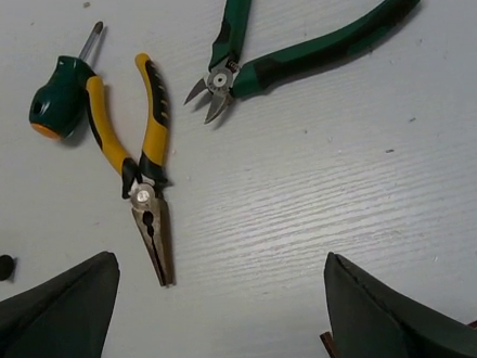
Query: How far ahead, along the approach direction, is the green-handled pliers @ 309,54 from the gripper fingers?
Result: 16 centimeters.
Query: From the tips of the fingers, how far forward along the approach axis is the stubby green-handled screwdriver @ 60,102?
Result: 17 centimeters.
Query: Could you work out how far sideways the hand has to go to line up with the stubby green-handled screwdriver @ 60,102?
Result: 12 centimeters left.
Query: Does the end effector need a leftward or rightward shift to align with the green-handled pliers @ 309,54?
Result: Right.
